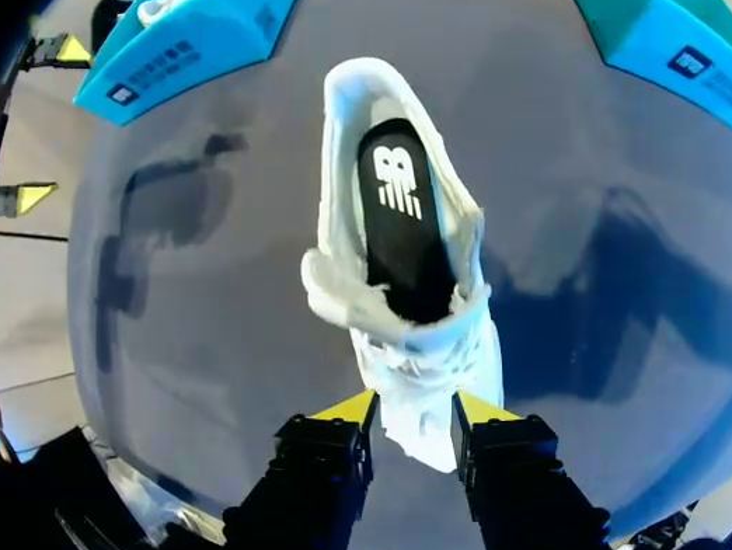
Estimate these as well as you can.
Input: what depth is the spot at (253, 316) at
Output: About 27.4 centimetres
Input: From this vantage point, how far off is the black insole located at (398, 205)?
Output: About 20.3 centimetres
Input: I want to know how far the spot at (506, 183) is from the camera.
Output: About 22.4 centimetres
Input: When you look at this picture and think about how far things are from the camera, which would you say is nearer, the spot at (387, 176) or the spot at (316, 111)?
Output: The spot at (387, 176)
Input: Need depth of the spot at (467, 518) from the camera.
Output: About 22.2 centimetres
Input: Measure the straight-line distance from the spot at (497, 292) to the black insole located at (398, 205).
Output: About 10.8 centimetres
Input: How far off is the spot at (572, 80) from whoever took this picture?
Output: About 20.6 centimetres
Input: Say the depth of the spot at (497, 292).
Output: About 22.5 centimetres
